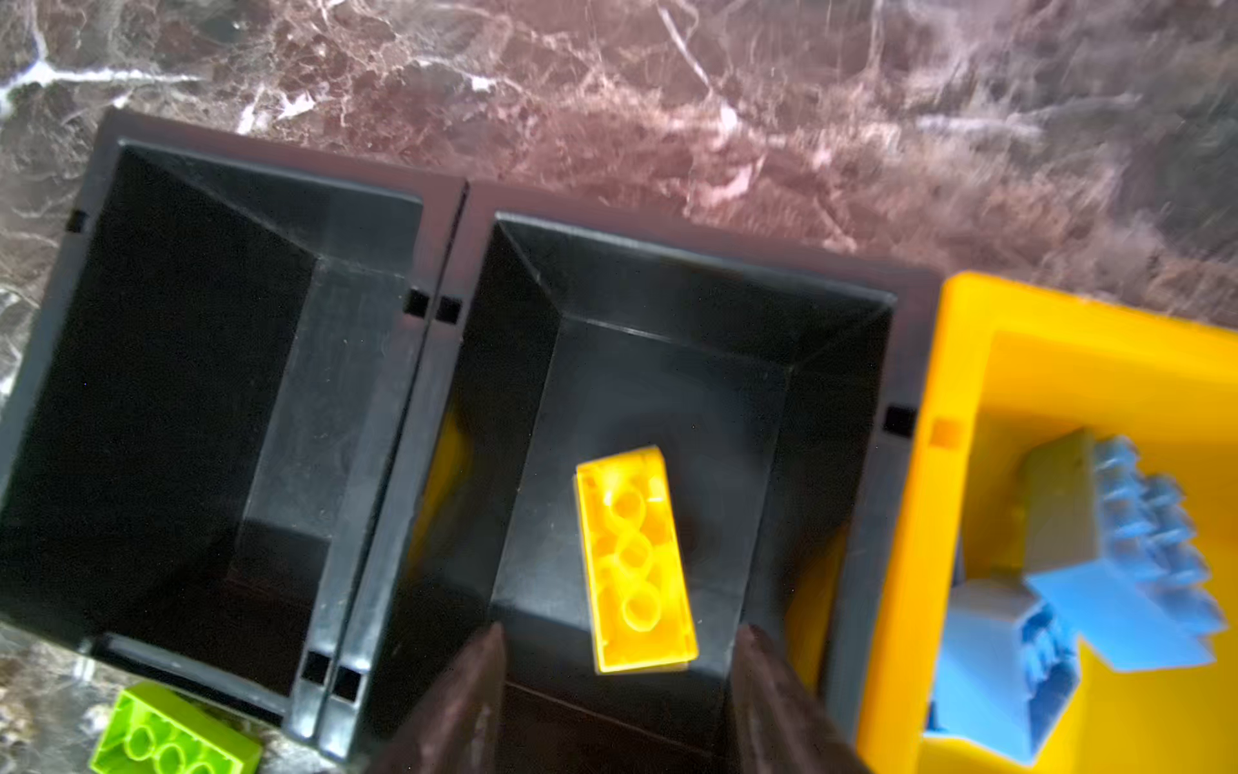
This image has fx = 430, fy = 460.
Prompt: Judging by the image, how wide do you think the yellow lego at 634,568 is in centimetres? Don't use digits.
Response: three centimetres

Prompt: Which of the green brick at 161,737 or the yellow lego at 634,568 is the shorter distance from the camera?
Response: the yellow lego

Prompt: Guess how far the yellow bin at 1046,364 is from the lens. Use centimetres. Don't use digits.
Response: eleven centimetres

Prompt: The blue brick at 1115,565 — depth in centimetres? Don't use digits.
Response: eleven centimetres

